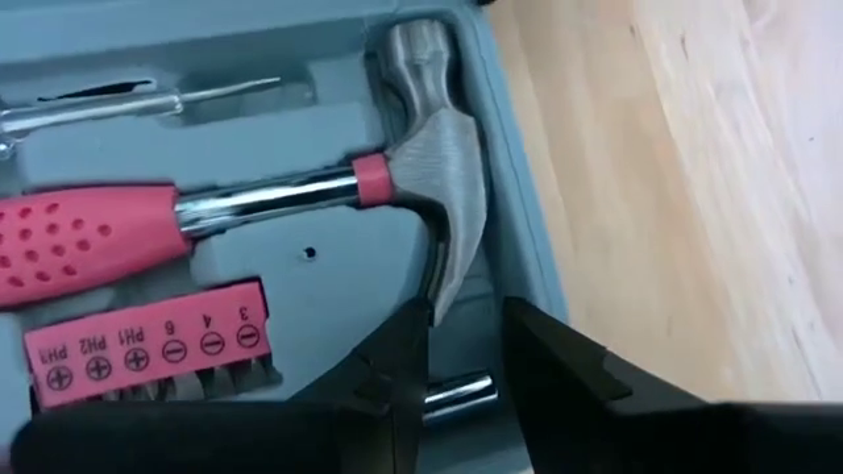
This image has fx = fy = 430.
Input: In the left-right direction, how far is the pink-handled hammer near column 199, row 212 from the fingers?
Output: Left: 6.3 centimeters.
